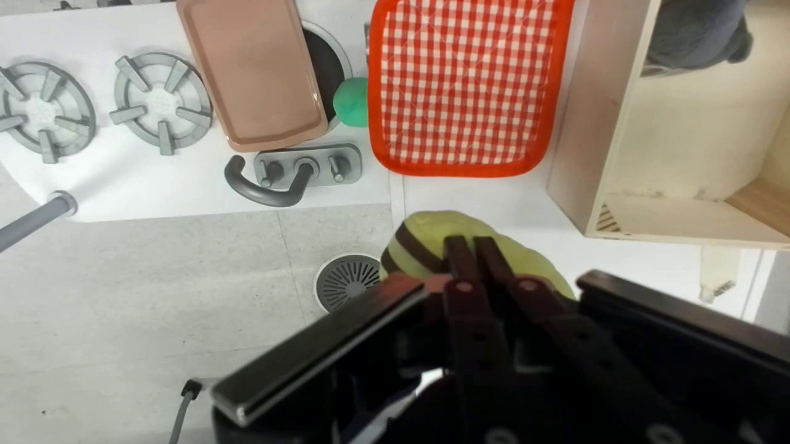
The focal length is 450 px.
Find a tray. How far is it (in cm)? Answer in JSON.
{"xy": [253, 79], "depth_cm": 61.7}
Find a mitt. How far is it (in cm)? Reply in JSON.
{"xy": [469, 86], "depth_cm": 25.6}
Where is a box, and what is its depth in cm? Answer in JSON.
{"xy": [590, 124], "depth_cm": 23.2}
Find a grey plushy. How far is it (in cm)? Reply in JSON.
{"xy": [697, 34], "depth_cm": 19.8}
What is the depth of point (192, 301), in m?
1.344
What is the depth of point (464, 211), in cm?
29.2
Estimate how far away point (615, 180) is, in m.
0.280
